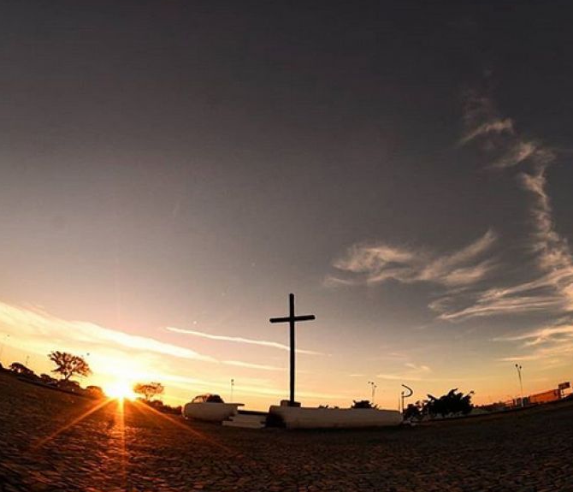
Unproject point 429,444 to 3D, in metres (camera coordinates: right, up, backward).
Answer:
(3.17, -4.39, -10.57)

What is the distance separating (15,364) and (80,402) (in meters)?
22.4

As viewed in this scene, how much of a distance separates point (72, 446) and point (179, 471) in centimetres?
186

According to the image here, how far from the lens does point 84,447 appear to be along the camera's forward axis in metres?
7.52

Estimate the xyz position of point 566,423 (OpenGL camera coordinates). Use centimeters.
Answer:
(659, -417, -1117)

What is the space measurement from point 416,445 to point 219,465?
5.06 meters

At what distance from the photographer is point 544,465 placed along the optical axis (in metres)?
6.52

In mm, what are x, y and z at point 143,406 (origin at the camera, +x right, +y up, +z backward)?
(-6437, -7209, -21821)

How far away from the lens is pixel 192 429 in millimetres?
13715

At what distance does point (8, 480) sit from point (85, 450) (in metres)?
2.67

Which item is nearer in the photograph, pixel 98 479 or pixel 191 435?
pixel 98 479

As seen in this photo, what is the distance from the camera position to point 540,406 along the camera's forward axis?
62.7 feet

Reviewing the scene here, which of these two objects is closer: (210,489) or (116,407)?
(210,489)

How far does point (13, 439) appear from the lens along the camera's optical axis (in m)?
6.78

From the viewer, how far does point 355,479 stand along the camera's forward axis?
262 inches

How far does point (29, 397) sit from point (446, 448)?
10.2 m

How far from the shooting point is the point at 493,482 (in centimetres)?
590

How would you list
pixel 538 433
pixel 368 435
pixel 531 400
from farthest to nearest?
pixel 531 400
pixel 368 435
pixel 538 433

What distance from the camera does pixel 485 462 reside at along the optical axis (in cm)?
746

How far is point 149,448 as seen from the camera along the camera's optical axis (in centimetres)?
853

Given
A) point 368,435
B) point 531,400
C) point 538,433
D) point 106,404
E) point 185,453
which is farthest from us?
point 531,400

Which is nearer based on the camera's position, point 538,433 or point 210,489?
point 210,489

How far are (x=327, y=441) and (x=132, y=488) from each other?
7.15 m
